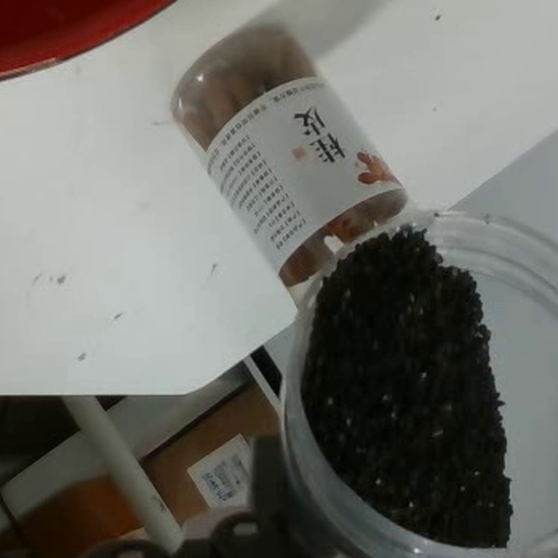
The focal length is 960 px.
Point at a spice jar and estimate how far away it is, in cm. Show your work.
Position in the image: (288, 157)
Edge pixels: (220, 191), (341, 104)
Span in the image = sqrt((341 - 220)^2 + (191 - 104)^2) = 149 px
Real span: about 6.0 cm
Distance from the camera = focal length * real span / span in the image = 960 * 6.0 / 149 = 38.7 cm
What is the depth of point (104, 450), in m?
1.258
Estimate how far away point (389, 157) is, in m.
0.627
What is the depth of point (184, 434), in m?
1.474
